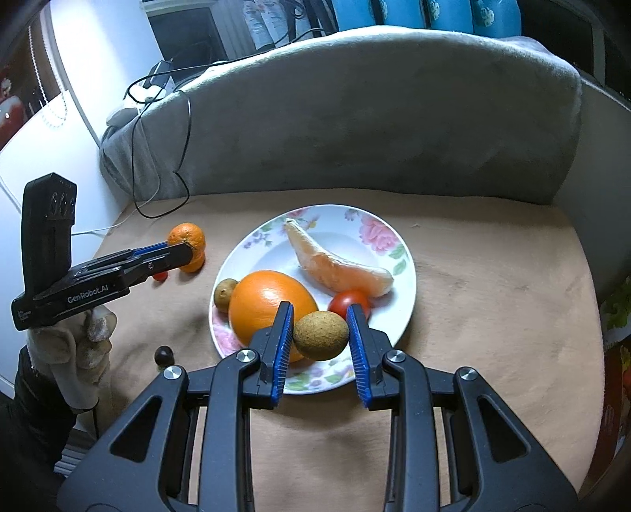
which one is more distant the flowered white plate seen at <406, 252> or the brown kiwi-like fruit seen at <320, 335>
the flowered white plate
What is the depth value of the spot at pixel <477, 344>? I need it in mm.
147mm
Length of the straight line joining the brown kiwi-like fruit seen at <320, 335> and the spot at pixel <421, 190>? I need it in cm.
23.3cm
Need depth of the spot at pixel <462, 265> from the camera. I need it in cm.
19.4cm
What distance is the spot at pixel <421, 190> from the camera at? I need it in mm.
268mm
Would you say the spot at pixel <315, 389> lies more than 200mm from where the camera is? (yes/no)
no
